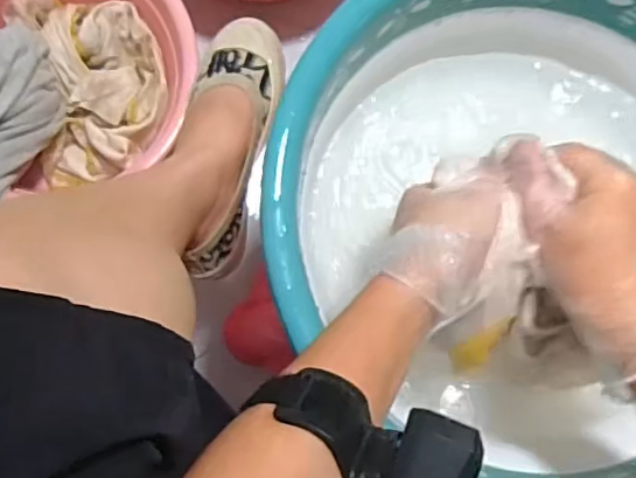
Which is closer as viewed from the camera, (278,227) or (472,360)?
(278,227)

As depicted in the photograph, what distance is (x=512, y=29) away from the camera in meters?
0.526

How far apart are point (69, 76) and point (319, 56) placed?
0.399 meters

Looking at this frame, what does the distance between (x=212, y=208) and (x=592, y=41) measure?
308mm

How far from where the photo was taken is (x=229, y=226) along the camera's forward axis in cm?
56.1

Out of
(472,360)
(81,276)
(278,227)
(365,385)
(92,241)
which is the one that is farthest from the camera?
(472,360)

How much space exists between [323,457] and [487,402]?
0.265m

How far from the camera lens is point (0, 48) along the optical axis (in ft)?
2.062

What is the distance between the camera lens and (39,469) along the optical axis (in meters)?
0.183

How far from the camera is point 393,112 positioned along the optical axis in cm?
52.0

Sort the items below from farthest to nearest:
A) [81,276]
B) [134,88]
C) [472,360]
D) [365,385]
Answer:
[134,88], [472,360], [365,385], [81,276]

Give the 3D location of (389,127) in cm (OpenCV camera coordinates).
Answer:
(5.0, -8.5, 52.0)

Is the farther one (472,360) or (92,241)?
(472,360)

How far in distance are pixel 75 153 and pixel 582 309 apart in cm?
55.3

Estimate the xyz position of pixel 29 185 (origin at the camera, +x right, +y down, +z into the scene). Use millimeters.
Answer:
(-334, -62, 709)

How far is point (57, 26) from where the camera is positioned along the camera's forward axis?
0.687 metres

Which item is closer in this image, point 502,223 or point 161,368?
point 161,368

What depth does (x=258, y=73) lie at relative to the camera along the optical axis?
595 mm

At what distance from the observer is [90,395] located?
20.9cm

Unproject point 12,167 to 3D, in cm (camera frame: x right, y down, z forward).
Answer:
(-31.1, -7.3, 62.0)

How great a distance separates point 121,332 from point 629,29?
17.31 inches

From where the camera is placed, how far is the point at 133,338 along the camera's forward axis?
232 millimetres

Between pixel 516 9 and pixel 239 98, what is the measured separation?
0.222 metres
